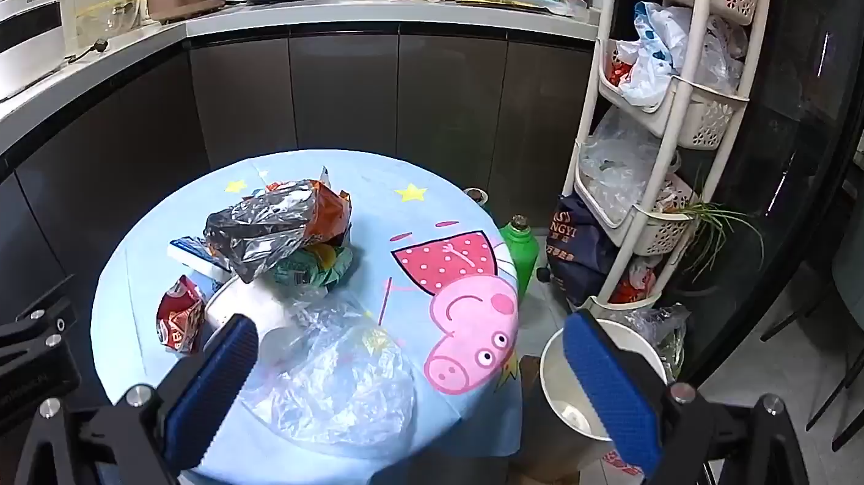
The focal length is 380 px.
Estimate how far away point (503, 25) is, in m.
0.923
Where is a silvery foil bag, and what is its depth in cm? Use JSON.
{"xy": [257, 232], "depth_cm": 30.0}
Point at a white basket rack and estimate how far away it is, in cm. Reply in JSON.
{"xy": [685, 122], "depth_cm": 55.9}
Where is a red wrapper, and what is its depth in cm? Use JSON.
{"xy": [183, 307], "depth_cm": 33.4}
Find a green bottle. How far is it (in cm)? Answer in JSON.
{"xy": [519, 238], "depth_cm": 87.3}
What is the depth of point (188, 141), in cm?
96.8
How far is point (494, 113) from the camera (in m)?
1.083
